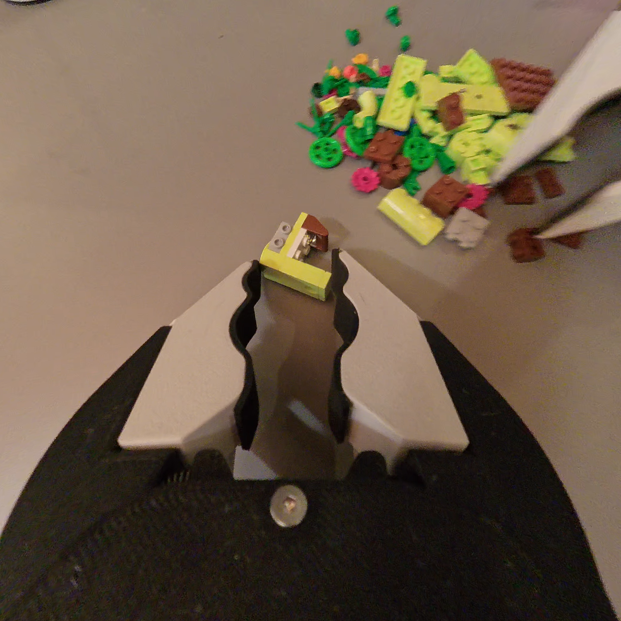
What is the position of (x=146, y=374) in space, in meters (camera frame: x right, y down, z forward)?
(-0.041, 0.015, 0.076)

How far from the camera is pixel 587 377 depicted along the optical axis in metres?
0.157

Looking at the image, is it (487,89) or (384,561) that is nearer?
(384,561)

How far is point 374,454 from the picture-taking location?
0.063 meters

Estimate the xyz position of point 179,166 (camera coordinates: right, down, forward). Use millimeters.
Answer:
(-74, -82, 167)

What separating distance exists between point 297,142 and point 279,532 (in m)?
0.181

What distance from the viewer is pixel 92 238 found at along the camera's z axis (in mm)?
155

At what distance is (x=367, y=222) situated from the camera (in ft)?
0.549

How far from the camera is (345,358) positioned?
8.3 centimetres

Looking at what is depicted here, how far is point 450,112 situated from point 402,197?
0.049 meters

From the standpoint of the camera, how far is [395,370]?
0.082 m

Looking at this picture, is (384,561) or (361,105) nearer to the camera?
(384,561)

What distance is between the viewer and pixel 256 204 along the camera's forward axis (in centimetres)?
16.5

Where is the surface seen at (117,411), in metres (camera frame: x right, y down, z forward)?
(-0.043, 0.022, 0.068)

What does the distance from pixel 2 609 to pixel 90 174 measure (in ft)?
0.608

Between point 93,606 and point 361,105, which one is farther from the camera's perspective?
point 361,105

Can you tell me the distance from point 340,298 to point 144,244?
0.373 ft

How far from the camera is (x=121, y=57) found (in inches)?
7.04

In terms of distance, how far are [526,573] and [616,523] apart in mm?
148

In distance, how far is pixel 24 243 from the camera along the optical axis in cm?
15.2

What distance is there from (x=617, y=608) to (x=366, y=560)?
0.549 feet
